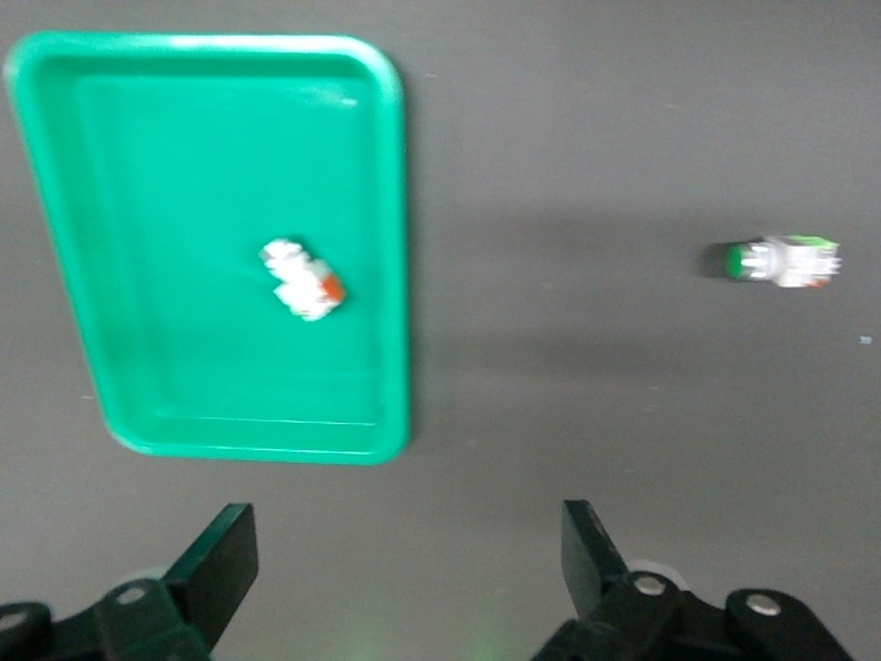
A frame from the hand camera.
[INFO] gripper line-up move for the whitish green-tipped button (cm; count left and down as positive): -25, -10
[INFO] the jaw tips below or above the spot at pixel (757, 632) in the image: above
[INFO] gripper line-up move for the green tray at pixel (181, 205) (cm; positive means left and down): +20, -14
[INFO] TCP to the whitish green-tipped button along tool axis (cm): 22
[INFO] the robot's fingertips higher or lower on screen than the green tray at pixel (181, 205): lower
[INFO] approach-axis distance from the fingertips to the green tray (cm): 26
